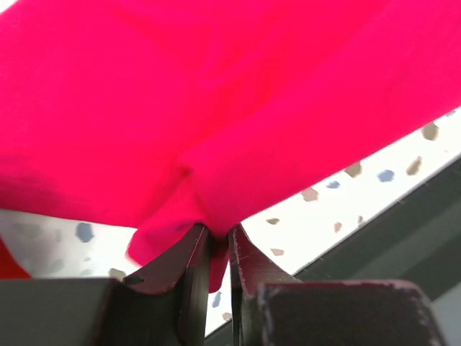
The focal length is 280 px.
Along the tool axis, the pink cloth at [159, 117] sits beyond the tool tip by 7.4 centimetres.
